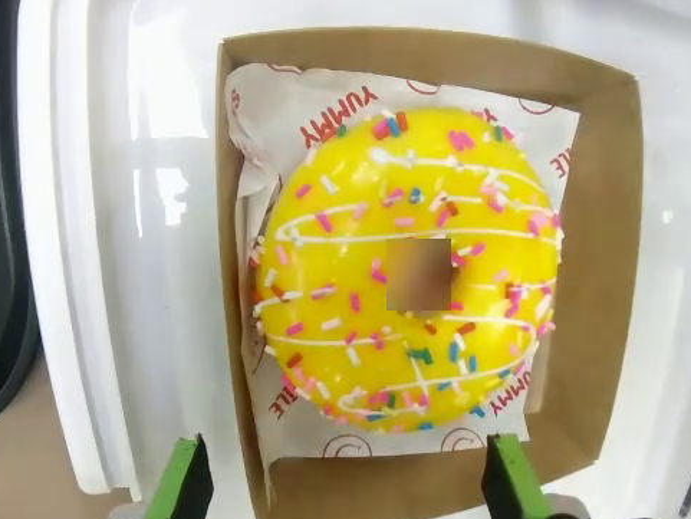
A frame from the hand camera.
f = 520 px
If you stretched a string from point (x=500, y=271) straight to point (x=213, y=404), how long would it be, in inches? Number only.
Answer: 3.8
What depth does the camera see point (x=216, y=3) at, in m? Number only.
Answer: 0.130
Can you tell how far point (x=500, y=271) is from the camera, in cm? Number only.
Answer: 13.8
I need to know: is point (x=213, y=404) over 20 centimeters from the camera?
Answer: no
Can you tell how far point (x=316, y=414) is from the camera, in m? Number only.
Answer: 0.166
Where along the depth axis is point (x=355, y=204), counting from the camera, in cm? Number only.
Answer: 12.2
